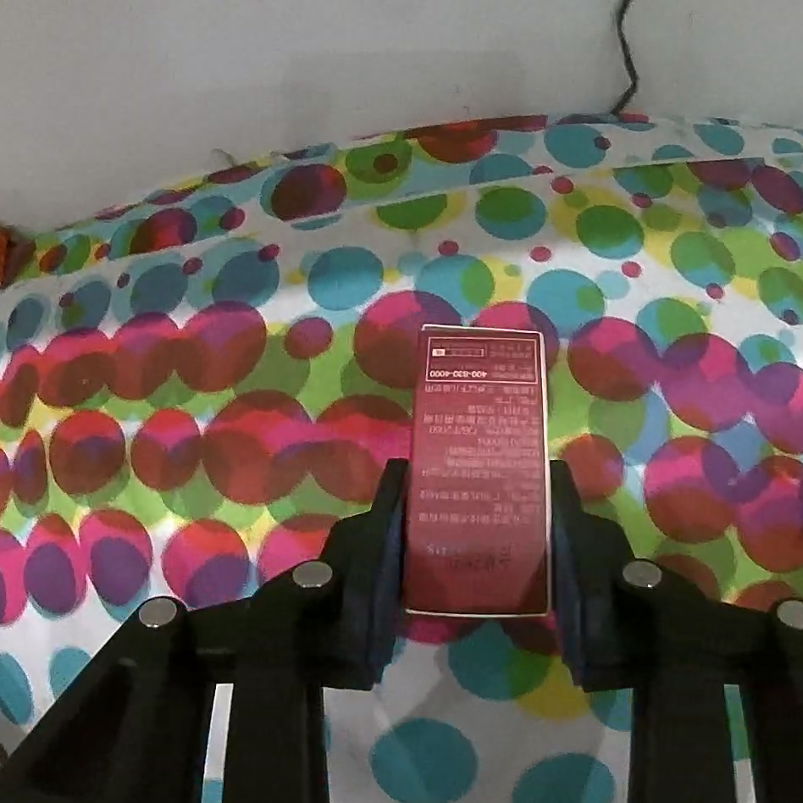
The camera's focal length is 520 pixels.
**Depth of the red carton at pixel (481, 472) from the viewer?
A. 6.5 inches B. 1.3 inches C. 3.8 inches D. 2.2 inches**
C

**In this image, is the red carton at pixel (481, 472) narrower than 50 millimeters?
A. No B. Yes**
B

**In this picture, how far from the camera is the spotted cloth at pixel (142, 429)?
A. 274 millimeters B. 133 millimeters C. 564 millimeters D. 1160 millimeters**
B

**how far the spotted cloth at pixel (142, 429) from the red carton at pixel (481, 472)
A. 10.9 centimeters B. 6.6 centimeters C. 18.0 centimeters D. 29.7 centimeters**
A

